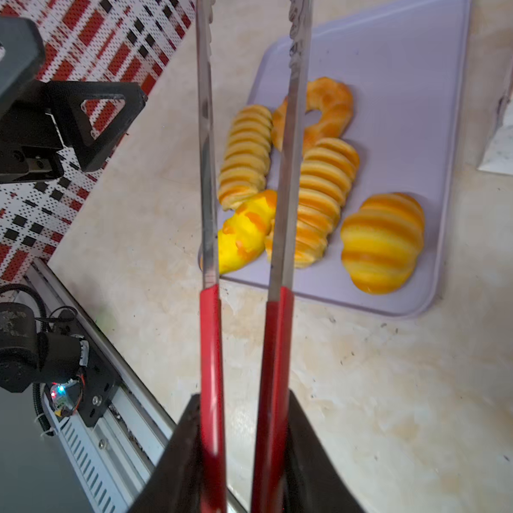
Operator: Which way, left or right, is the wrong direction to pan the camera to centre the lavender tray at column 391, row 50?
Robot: left
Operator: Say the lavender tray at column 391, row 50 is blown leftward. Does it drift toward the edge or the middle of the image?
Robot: the middle
